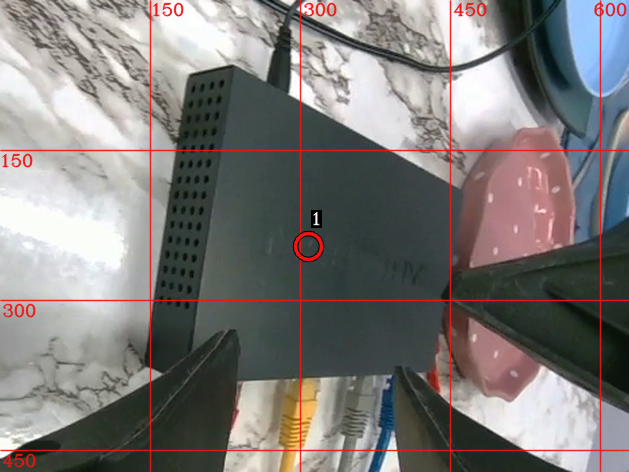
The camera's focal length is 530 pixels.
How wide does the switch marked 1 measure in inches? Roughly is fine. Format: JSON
{"estimate_in": 4}
